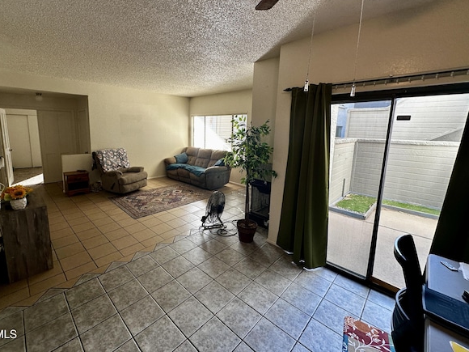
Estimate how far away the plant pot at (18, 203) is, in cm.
205.9
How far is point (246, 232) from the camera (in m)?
2.855
